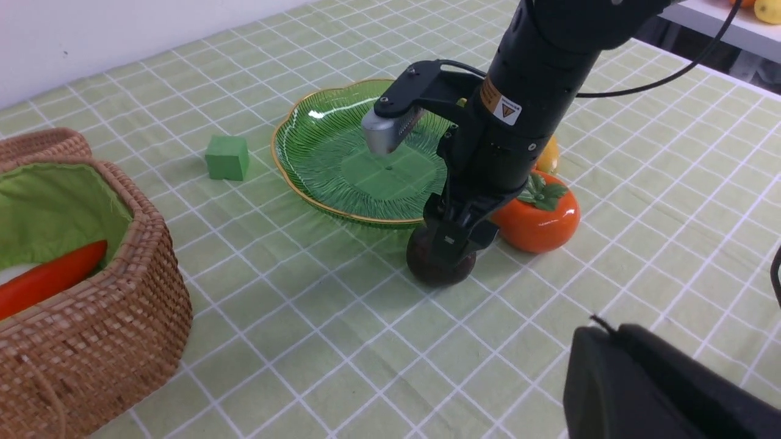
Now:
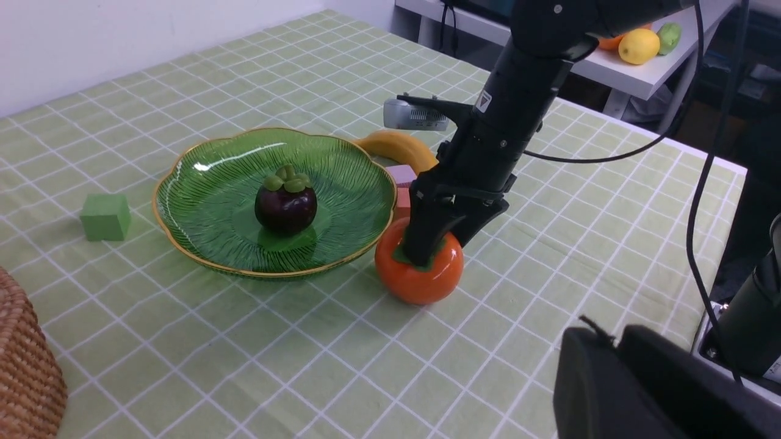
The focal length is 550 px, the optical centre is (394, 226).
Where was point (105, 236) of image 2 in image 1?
[226, 176]
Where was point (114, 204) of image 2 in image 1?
[236, 146]
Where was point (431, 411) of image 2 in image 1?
[530, 366]
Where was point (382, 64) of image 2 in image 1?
[492, 17]
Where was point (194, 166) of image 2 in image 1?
[308, 114]
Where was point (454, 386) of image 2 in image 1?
[556, 345]
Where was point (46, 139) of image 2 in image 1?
[173, 83]
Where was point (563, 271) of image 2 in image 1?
[679, 240]
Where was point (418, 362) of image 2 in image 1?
[519, 318]
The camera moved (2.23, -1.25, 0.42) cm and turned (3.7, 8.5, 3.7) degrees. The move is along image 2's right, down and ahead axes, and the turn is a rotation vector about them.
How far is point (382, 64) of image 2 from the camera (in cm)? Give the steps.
Match in image 1: (492, 17)
Lens distortion: small
Without the rotation = (492, 17) rotated by (-3.7, -8.5, -3.7) degrees = (396, 56)
Parallax in x = 396 - 382 = 14 px
Pixels from centre = 396 - 394 = 2 px
Depth = (focal length · move right - pixels from centre · move ahead) / parallax = (550 · 2.23 - 2 · 0.42) / 14 = (1226.5 - 0.84) / 14 = 1225.66 / 14 = 87.5 cm
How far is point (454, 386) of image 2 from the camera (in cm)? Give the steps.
Match in image 1: (556, 345)
Lens distortion: small
Without the rotation = (556, 345) rotated by (-3.7, -8.5, -3.7) degrees = (480, 370)
Parallax in x = 480 - 454 = 26 px
Pixels from centre = 480 - 394 = 86 px
Depth = (focal length · move right - pixels from centre · move ahead) / parallax = (550 · 2.23 - 86 · 0.42) / 26 = (1226.5 - 36.12) / 26 = 1190.38 / 26 = 45.8 cm
